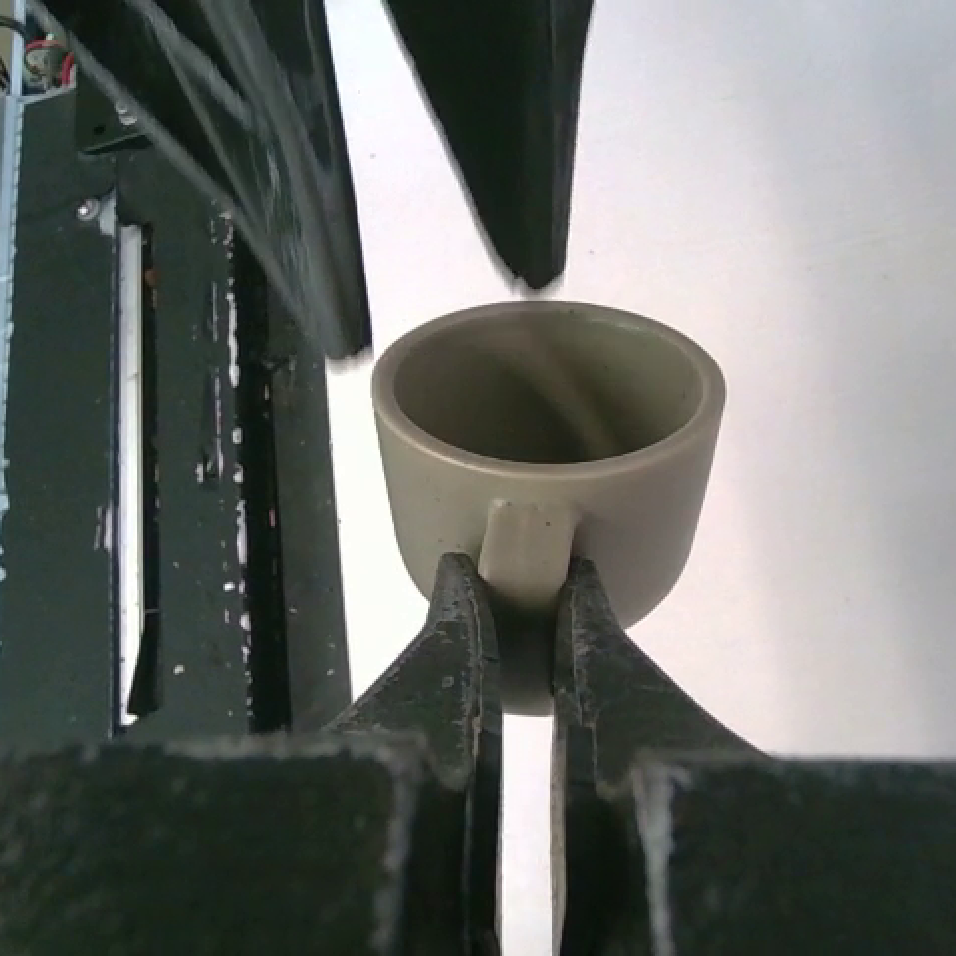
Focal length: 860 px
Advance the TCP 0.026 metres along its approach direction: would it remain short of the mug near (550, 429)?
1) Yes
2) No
1
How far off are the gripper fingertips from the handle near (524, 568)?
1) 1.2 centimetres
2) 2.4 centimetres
2
